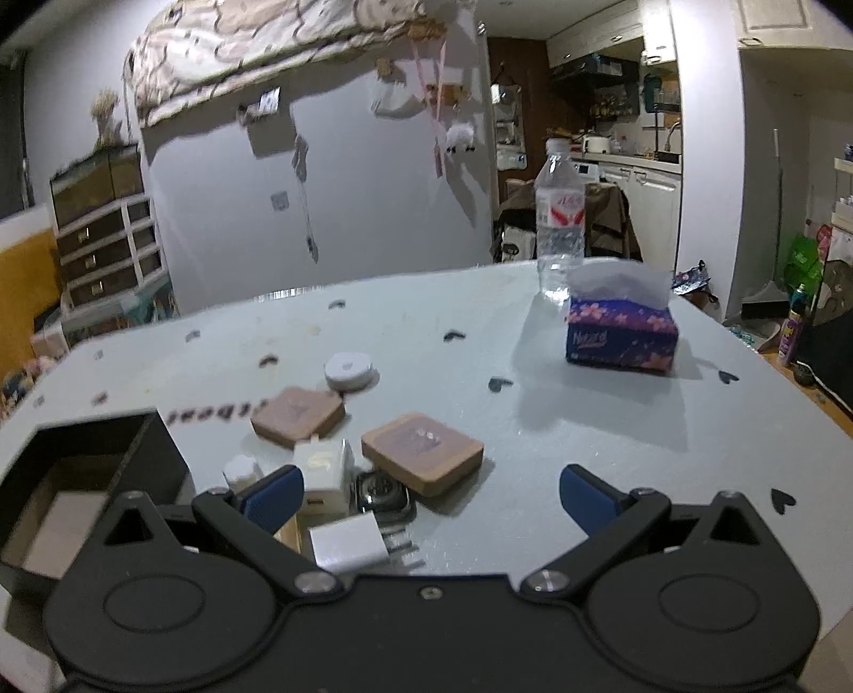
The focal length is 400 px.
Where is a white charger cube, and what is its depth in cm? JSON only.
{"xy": [323, 474], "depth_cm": 25.4}
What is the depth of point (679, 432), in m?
0.283
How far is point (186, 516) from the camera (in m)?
0.074
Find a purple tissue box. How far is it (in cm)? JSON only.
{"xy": [620, 336], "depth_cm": 35.3}
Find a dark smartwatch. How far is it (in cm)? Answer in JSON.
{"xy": [380, 499], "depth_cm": 25.0}
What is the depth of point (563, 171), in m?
0.447
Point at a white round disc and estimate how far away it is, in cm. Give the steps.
Pixel: (348, 370)
Edge pixels: (326, 381), (371, 362)
Span in pixels = sqrt((371 - 326)^2 + (381 - 362)^2) = 49 px
True span ≈ 5.0 cm
Depth = focal length * true span / span in pixels = 400 * 5.0 / 49 = 40.8 cm
